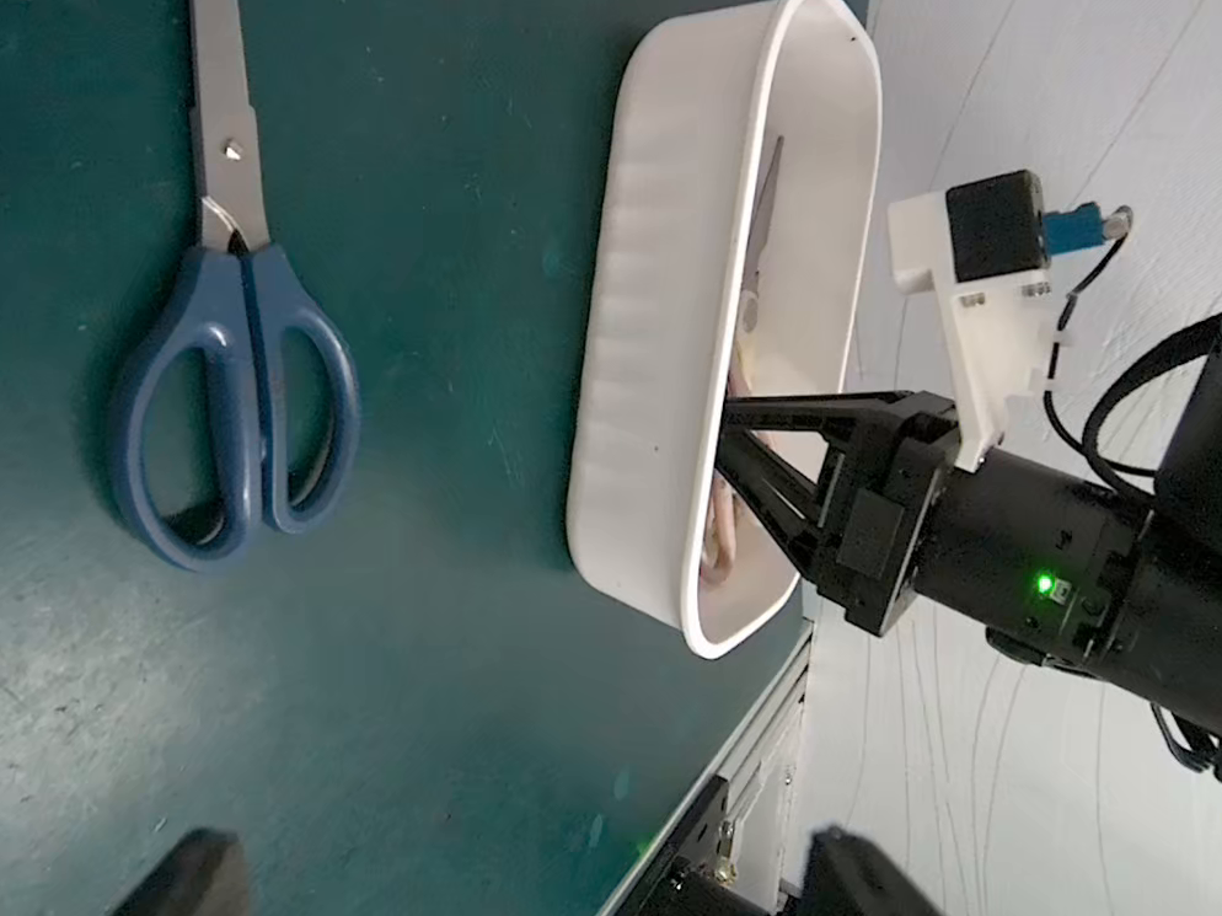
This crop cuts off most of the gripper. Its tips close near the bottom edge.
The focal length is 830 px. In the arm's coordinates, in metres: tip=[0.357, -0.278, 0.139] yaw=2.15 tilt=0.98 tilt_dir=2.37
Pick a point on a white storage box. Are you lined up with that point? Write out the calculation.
White storage box: at (741, 78)
Going straight down, the gripper lands at: (5, 576)
Gap right in the image ~ 0.229 m
Gap up in the image ~ 0.098 m
Image right, in the arm's axes = (cos(yaw), sin(yaw)) = (cos(2.15), sin(2.15)) = (-0.547, 0.837)
Image up, in the arm's axes = (-sin(yaw), cos(yaw)) = (-0.837, -0.547)
Move = gap right * image right + gap up * image up = 0.229 * (-0.547, 0.837) + 0.098 * (-0.837, -0.547) = (-0.207, 0.138) m
Target = tip + move = (0.357, -0.278) + (-0.207, 0.138) = (0.150, -0.140) m
Distance to move = sqrt((-0.207)**2 + 0.138**2) = 0.249 m
Lined up (within 0.02 m)? 0.249 >= 0.02, so no
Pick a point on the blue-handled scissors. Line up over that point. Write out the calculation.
Blue-handled scissors: at (234, 307)
Going straight down, the gripper lands at: (5, 576)
Gap right in the image ~ 0.051 m
Gap up in the image ~ 0.044 m
Image right, in the arm's axes = (cos(yaw), sin(yaw)) = (cos(2.15), sin(2.15)) = (-0.547, 0.837)
Image up, in the arm's axes = (-sin(yaw), cos(yaw)) = (-0.837, -0.547)
Move = gap right * image right + gap up * image up = 0.051 * (-0.547, 0.837) + 0.044 * (-0.837, -0.547) = (-0.065, 0.019) m
Target = tip + move = (0.357, -0.278) + (-0.065, 0.019) = (0.292, -0.259) m
Distance to move = sqrt((-0.065)**2 + 0.019**2) = 0.068 m
Lined up before the move (within 0.02 m)? 0.068 >= 0.02, so no
